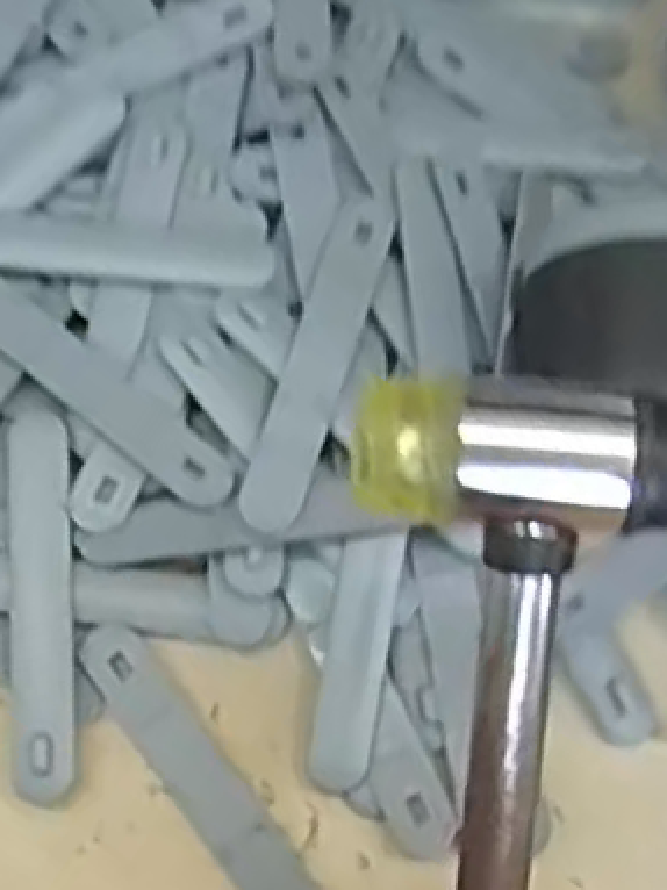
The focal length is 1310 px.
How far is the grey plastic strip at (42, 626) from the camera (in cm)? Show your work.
Edge pixels: (34, 398), (47, 805)
Real size ≈ 10.0 cm
Apparent size = √((47 - 34)² + (805 - 398)²) = 407 px
Distance from the camera = focal length × real size / apparent size = 1310 × 10.0 / 407 = 32.2 cm
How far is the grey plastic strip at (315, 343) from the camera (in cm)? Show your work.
Edge pixels: (374, 197), (260, 531)
Real size ≈ 9.0 cm
Apparent size = √((374 - 260)² + (531 - 197)²) = 353 px
Distance from the camera = focal length × real size / apparent size = 1310 × 9.0 / 353 = 33.4 cm
